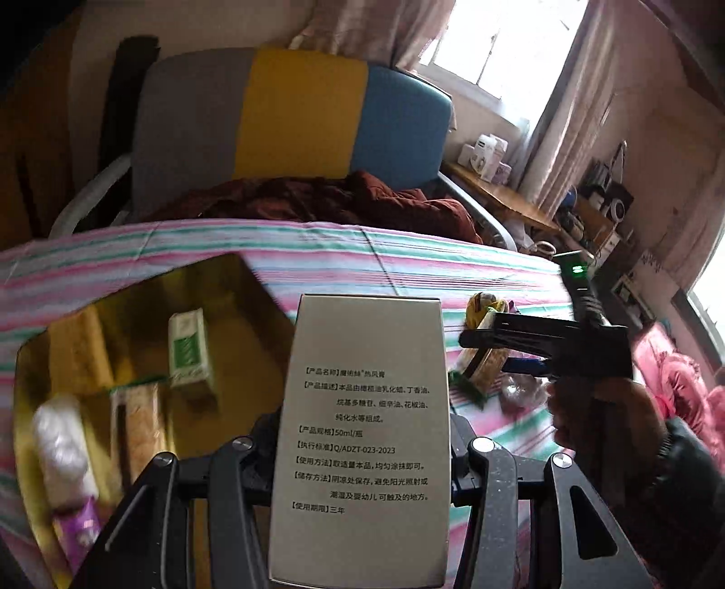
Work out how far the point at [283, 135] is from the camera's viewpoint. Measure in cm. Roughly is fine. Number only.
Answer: 72
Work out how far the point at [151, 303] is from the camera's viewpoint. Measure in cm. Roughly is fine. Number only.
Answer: 22
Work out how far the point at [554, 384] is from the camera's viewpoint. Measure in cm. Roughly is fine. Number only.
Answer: 19
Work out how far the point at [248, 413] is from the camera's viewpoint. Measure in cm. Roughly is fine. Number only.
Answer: 21
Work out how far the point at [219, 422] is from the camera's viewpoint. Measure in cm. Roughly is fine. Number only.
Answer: 20
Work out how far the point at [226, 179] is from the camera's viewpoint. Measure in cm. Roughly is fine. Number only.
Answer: 75
